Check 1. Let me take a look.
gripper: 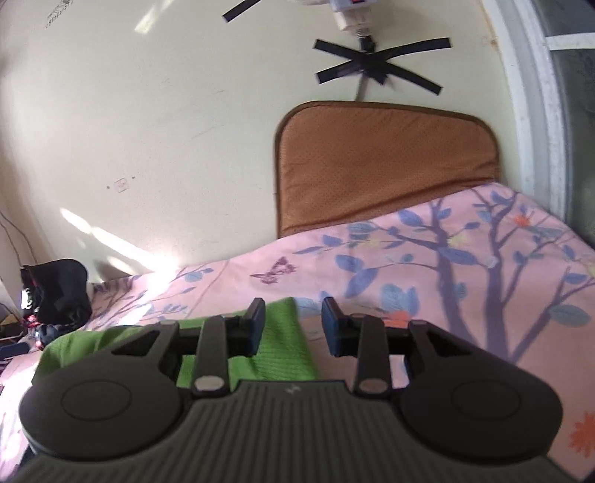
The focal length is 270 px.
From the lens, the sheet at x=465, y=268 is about 9.0 inches away.
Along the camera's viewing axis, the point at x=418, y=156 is 14.6 inches out.
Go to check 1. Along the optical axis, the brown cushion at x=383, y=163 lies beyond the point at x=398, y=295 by 5.8 inches.
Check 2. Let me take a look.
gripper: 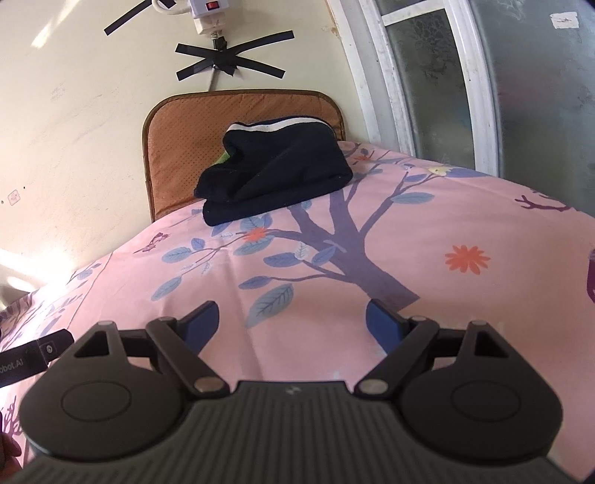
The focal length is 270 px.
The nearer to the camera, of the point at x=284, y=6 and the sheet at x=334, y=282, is the sheet at x=334, y=282.
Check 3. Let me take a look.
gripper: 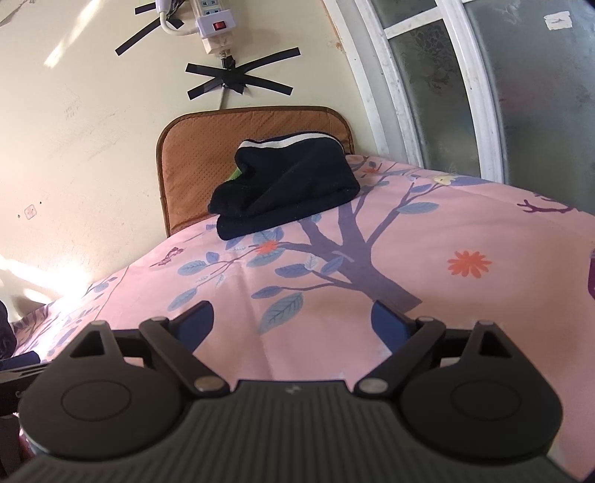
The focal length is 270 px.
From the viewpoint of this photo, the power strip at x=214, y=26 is 13.6 inches away.
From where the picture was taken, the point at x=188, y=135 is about 17.2 inches away.
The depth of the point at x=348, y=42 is 17.9 inches.
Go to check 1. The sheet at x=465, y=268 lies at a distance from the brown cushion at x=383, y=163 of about 8.3 inches.
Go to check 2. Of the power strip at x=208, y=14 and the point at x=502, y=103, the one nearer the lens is the point at x=502, y=103.
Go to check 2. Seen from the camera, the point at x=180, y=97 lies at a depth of 15.8 inches.
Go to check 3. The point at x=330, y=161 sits 13.1 inches from the camera.
